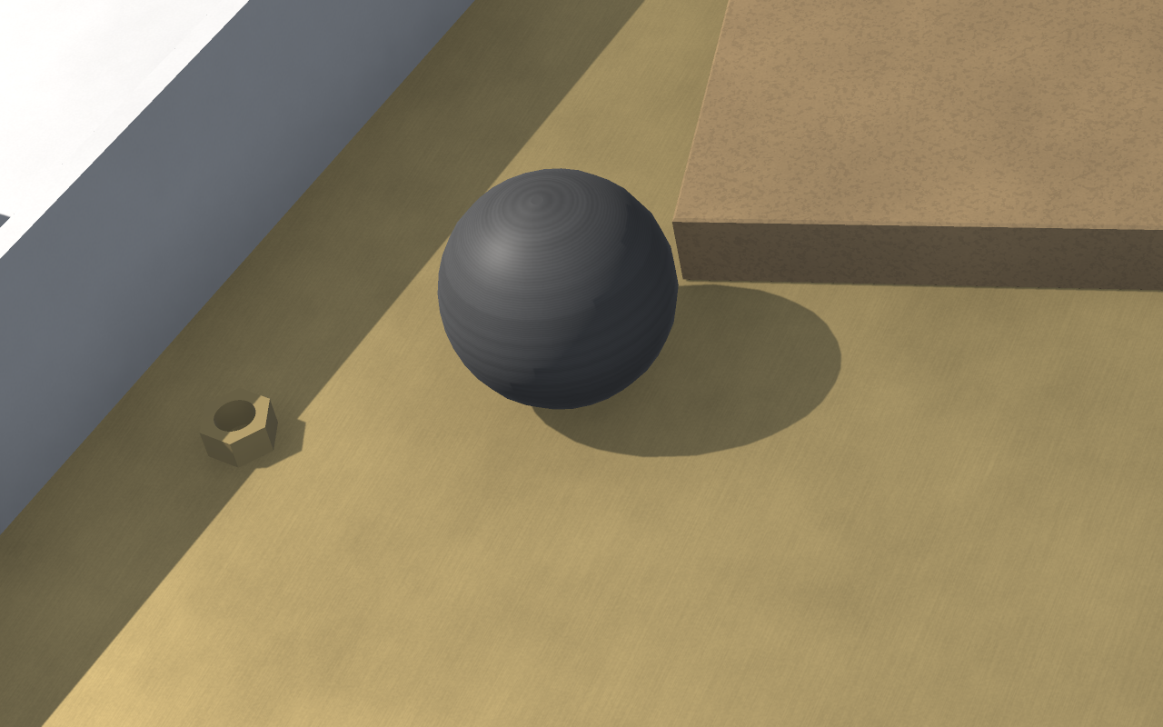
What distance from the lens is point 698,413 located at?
0.767 m

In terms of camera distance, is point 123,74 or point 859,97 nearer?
point 859,97

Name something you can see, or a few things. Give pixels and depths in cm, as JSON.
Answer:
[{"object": "ball", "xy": [557, 289], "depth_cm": 72.9}]

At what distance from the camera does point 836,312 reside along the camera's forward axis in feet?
2.579

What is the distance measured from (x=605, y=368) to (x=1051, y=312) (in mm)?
130

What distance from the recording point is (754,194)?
79.0 cm

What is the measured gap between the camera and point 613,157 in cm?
84.9

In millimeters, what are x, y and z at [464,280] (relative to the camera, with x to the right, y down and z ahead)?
(-31, -22, 741)

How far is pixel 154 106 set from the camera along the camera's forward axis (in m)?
0.785

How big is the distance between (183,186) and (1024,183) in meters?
0.244

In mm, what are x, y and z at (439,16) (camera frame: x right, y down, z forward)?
(-47, -114, 901)

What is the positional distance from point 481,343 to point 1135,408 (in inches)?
6.99

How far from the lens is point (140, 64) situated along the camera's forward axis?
0.918 m

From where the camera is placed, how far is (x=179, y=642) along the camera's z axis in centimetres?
73.9

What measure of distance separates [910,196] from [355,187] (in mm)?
183

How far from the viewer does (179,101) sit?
2.608 feet

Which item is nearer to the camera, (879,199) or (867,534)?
(867,534)

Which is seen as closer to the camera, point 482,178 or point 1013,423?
point 1013,423
